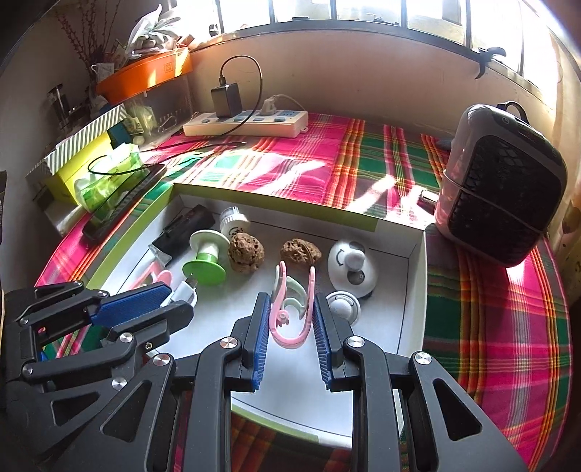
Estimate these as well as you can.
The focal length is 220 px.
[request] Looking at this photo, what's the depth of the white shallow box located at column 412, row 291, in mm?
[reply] In camera coordinates, the white shallow box located at column 412, row 291 has a depth of 136 mm.
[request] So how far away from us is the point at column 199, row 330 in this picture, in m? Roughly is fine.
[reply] Seen from the camera, the point at column 199, row 330 lies at a depth of 0.14 m.
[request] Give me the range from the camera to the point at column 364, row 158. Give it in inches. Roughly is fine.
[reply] The point at column 364, row 158 appears at a camera distance of 11 in.
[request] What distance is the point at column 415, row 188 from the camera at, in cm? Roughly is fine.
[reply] Seen from the camera, the point at column 415, row 188 lies at a depth of 23 cm.
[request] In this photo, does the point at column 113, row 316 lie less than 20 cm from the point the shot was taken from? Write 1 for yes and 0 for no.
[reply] 1
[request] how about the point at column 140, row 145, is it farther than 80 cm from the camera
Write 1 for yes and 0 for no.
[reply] 0
